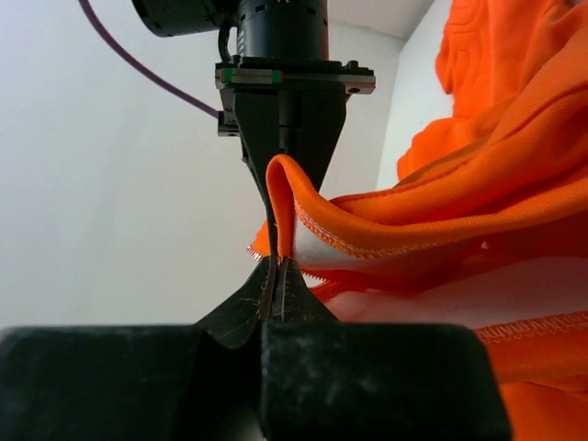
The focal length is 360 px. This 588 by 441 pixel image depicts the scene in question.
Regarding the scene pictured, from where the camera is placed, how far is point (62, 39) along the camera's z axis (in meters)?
0.798

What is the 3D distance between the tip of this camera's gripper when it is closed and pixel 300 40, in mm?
126

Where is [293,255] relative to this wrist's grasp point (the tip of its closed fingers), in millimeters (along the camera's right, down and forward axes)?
(5, -3, 10)

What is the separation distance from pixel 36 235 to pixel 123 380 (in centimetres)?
88.2

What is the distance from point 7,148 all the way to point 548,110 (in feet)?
3.135

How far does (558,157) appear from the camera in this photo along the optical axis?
9.2 centimetres

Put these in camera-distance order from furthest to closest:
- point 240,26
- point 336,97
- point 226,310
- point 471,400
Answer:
1. point 240,26
2. point 336,97
3. point 226,310
4. point 471,400

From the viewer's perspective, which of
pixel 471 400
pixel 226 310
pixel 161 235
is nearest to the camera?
pixel 471 400

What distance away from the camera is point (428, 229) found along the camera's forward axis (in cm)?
10.1

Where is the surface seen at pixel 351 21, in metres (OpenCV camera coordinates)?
(0.133, -0.490, 0.880)

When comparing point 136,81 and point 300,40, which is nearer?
point 300,40

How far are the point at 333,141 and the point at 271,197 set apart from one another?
0.045 m

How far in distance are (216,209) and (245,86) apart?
64.6 cm

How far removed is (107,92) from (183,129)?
0.184m

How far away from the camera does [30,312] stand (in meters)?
0.720

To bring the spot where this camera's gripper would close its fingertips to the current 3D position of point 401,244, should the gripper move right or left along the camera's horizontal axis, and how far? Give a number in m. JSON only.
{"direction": "right", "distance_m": 0.037}

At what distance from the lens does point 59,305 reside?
0.729m

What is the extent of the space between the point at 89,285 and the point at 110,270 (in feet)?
0.165

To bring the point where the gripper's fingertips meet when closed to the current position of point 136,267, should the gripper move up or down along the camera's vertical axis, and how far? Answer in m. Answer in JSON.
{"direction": "down", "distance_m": 0.081}

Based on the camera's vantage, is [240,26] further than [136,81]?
No

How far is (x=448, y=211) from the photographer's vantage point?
10.3cm

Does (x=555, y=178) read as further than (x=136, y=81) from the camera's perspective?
No

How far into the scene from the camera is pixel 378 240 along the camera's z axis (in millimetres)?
105

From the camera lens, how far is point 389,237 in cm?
10.4

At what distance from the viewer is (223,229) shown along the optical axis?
79.1 centimetres

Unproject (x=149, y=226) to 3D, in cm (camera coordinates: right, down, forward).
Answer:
(-31.9, 1.2, 77.2)

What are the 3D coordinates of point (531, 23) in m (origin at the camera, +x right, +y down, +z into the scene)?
(0.188, -0.159, 0.286)
